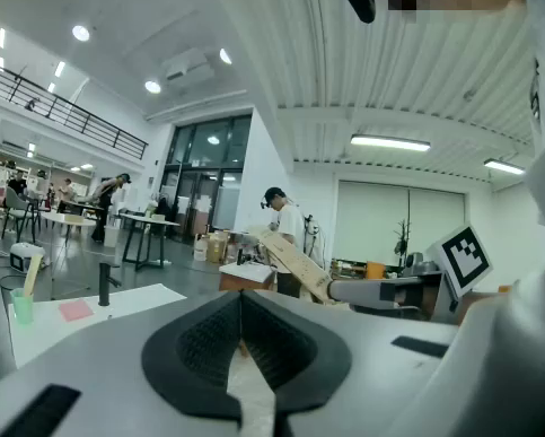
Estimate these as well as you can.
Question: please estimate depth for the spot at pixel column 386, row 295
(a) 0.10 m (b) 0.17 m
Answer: b

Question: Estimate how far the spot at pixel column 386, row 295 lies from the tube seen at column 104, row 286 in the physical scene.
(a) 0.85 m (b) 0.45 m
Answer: a

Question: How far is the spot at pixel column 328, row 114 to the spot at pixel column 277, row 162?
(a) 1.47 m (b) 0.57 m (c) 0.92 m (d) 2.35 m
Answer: d

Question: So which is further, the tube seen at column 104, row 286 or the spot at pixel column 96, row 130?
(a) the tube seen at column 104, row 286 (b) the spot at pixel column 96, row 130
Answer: b

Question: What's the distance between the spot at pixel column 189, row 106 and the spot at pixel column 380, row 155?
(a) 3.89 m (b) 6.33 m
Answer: b

